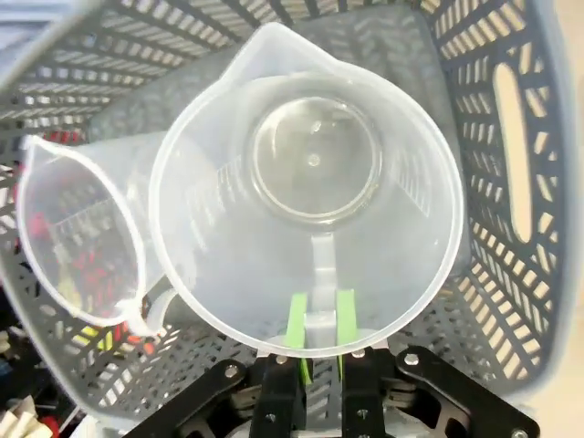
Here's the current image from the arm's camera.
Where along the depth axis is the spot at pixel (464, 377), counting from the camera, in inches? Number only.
3.3
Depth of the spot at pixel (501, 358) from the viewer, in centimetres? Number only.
14.6
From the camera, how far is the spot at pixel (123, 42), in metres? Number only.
0.137
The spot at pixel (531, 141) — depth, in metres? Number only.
0.108
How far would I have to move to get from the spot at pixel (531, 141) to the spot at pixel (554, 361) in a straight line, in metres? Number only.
0.101
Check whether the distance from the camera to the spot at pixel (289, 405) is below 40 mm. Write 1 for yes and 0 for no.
0
